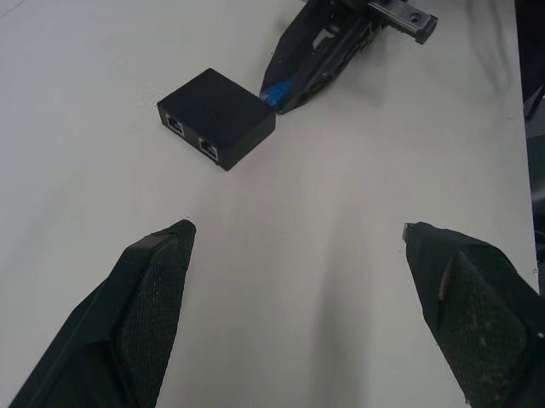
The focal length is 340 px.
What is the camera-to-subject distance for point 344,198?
0.617ft

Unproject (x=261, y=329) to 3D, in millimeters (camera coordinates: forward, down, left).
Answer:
(147, 55, 5)

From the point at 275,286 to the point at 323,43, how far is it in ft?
0.48

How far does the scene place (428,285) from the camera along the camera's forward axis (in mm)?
85

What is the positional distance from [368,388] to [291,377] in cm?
3.2

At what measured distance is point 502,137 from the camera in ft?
0.73

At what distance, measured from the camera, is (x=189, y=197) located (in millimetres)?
182

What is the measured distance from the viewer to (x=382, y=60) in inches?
9.74

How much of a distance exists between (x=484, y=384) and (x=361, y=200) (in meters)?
0.13

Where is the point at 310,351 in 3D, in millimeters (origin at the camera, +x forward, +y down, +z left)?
(145, 64, -16)

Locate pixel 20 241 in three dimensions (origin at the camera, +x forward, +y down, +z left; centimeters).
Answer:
(16.0, 1.8, 12.2)

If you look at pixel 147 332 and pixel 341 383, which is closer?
pixel 147 332

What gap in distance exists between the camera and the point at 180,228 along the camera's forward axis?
0.316 feet

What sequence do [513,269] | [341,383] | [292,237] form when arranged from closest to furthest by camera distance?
1. [513,269]
2. [341,383]
3. [292,237]

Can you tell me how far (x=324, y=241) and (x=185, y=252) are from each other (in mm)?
94

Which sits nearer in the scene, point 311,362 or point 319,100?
point 311,362

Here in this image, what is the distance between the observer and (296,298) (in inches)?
6.15

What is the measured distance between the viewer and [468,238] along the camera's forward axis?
0.08 m

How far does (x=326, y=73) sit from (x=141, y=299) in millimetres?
176

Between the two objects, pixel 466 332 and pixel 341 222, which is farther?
pixel 341 222

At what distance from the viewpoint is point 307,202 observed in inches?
7.30

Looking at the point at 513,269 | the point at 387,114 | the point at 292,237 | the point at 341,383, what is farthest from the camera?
the point at 387,114

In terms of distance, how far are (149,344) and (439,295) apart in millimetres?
66
